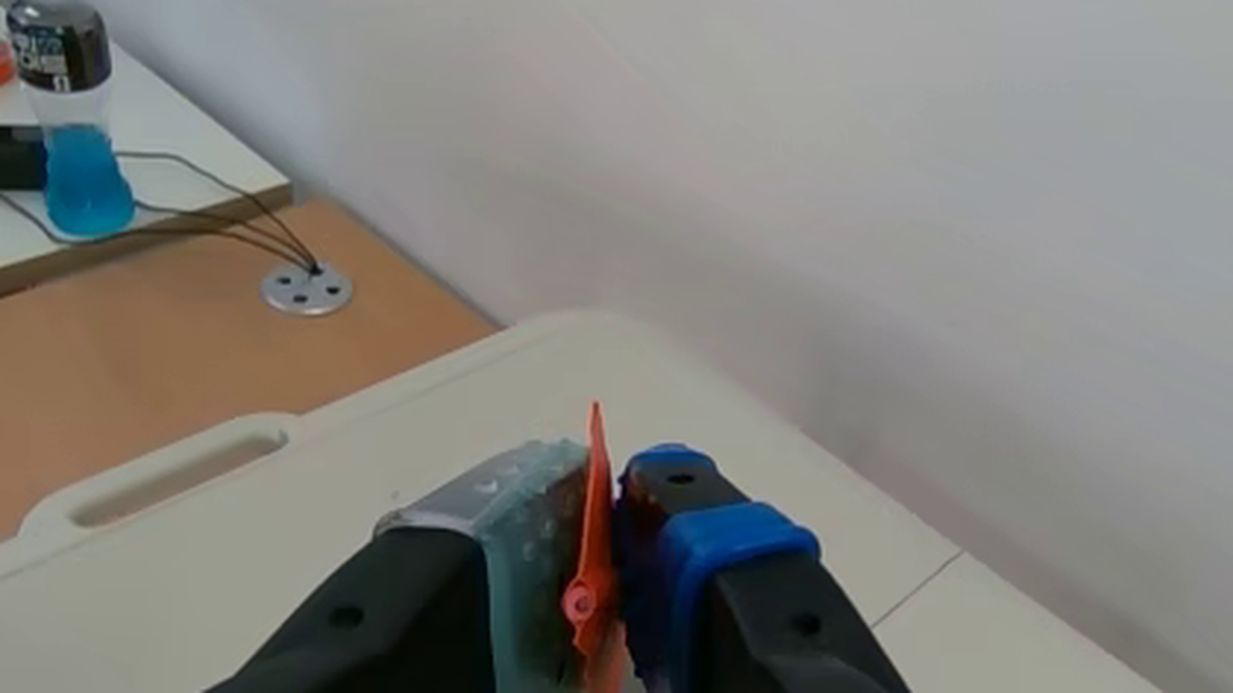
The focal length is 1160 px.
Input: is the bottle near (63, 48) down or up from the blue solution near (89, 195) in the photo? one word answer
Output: up
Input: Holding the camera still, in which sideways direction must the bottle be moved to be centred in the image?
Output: right
